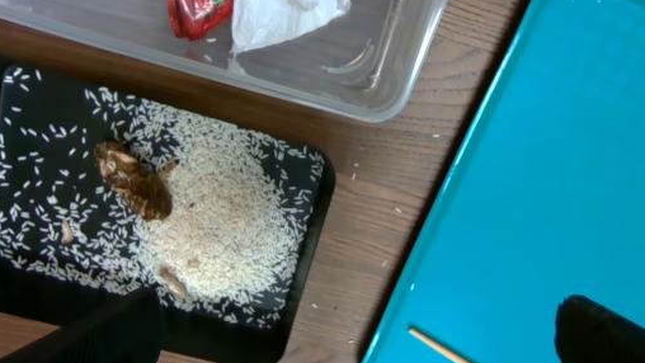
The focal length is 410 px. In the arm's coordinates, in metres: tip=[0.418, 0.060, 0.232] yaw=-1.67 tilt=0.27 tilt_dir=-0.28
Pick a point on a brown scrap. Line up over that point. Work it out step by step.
Brown scrap: pixel (130, 178)
Where the gripper would land: (346, 150)
Error right in the picture: about -0.161 m
Error up in the picture: about -0.017 m
Picture right, in the arm's axes = (cos(yaw), sin(yaw)) = (cos(-1.67), sin(-1.67)) = (-0.099, -0.995)
Picture up, in the arm's axes = (-sin(yaw), cos(yaw)) = (0.995, -0.099)
Move = error right * picture right + error up * picture up = -0.161 * (-0.099, -0.995) + (-0.017) * (0.995, -0.099) = (-0.001, 0.162) m
New position = tip + move = (0.418, 0.060) + (-0.001, 0.162) = (0.417, 0.222) m
Length of the move = sqrt((-0.001)^2 + 0.162^2) = 0.162 m
Lined up to begin with (within 0.02 m)? 0.162 >= 0.02, so no
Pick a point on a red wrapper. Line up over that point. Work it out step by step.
Red wrapper: pixel (201, 3)
Where the gripper would land: (346, 150)
Error right in the picture: about -0.098 m
Error up in the picture: about 0.106 m
Picture right, in the arm's axes = (cos(yaw), sin(yaw)) = (cos(-1.67), sin(-1.67)) = (-0.099, -0.995)
Picture up, in the arm's axes = (-sin(yaw), cos(yaw)) = (0.995, -0.099)
Move = error right * picture right + error up * picture up = -0.098 * (-0.099, -0.995) + 0.106 * (0.995, -0.099) = (0.115, 0.087) m
New position = tip + move = (0.418, 0.060) + (0.115, 0.087) = (0.533, 0.147) m
Length of the move = sqrt(0.115^2 + 0.087^2) = 0.144 m
Lined up to begin with (within 0.02 m)? 0.144 >= 0.02, so no
